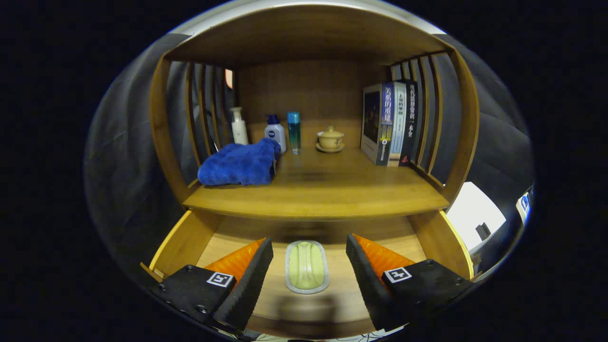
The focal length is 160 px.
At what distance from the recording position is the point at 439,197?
213mm

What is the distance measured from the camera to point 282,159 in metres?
0.403

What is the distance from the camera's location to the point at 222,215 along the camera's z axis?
342mm

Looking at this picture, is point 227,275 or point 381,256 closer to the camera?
point 227,275

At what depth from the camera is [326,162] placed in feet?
1.236

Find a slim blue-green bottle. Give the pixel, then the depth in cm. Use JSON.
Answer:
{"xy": [294, 131], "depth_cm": 40.5}

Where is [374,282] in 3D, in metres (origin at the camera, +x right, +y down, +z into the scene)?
(0.037, 0.069, 0.063)

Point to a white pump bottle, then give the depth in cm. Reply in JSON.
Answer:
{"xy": [239, 126], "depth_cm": 38.8}

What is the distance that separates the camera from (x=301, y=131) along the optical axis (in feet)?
1.544

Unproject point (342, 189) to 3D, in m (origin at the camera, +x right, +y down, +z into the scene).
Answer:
(0.059, 0.024, 0.266)

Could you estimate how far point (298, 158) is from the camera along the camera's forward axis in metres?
0.408

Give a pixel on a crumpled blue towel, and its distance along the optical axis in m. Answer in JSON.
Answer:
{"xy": [240, 164], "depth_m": 0.259}

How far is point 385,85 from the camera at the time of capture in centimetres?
24.6

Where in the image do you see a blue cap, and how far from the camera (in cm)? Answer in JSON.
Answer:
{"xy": [273, 119], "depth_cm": 38.8}

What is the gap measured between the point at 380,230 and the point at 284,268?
21.7cm

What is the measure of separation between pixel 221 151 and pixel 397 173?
0.402m

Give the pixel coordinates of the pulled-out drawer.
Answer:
(180, 242)

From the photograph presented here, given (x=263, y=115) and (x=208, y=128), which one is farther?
(x=263, y=115)

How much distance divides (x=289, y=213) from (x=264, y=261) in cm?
10.6

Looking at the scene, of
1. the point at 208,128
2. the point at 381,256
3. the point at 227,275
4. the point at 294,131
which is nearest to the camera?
the point at 227,275

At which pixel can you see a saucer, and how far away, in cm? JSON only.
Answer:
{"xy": [330, 150], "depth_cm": 42.3}

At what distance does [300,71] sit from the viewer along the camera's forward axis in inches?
14.23

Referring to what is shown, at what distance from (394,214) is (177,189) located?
0.376m
